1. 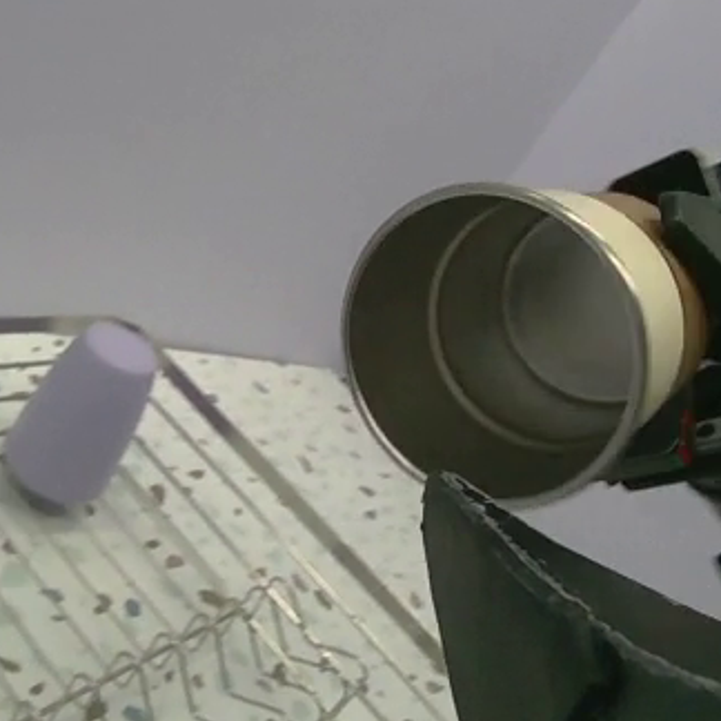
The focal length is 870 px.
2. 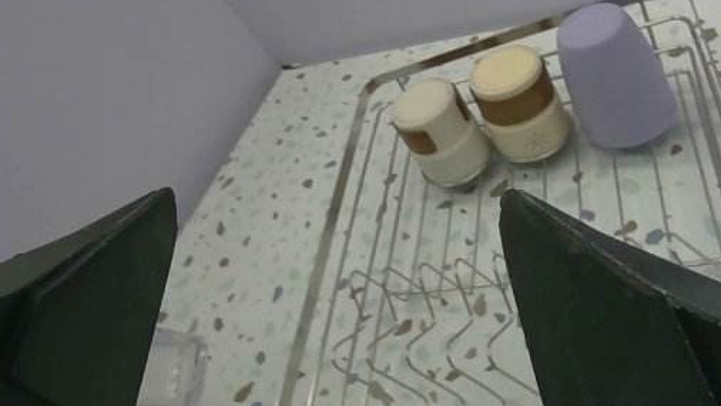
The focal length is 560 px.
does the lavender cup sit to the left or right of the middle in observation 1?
left
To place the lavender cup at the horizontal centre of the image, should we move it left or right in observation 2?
left
